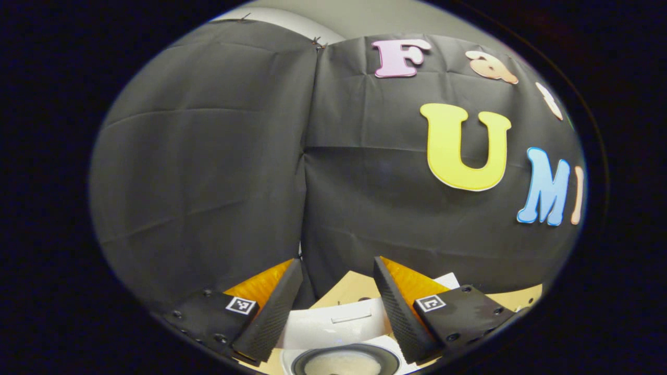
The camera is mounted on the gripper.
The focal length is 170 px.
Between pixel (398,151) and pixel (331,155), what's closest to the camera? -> Pixel (398,151).
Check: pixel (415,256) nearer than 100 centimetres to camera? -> Yes.
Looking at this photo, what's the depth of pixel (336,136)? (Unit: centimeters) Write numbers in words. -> Sixty-six centimetres.
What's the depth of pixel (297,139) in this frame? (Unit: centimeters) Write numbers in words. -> Sixty-eight centimetres.
